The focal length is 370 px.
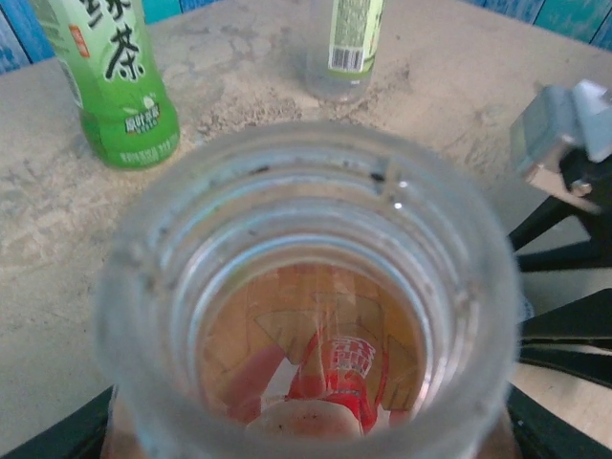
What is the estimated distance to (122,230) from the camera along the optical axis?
0.249 m

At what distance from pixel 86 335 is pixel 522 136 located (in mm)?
238

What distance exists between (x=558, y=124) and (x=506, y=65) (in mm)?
362

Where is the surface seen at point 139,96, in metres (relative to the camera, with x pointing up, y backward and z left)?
(0.089, -0.247, 0.112)

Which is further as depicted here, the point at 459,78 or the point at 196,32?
the point at 196,32

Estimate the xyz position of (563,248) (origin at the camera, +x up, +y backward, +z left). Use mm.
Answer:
(-11, -223, -154)

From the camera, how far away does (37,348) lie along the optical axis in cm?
19.9

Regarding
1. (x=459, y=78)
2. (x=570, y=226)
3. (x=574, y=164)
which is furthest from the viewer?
(x=459, y=78)

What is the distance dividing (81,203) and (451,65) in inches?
15.57

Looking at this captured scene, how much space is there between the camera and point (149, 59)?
0.243 metres

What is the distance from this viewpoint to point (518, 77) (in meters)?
0.409

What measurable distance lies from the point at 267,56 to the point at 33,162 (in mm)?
248

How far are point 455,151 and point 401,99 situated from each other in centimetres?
8.4

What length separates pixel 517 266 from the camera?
0.232m

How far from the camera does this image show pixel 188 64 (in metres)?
0.388

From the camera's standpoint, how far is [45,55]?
393mm

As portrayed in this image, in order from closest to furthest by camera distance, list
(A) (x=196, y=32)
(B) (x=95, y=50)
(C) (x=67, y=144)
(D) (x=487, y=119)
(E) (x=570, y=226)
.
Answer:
(B) (x=95, y=50)
(E) (x=570, y=226)
(C) (x=67, y=144)
(D) (x=487, y=119)
(A) (x=196, y=32)

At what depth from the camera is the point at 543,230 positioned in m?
0.213

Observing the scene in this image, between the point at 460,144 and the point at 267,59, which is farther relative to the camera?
the point at 267,59

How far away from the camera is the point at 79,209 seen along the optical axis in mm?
260

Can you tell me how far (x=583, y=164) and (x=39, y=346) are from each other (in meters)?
0.265

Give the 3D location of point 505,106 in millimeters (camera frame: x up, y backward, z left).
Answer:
(124, -372, -199)

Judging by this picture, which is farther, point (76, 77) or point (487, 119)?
point (487, 119)
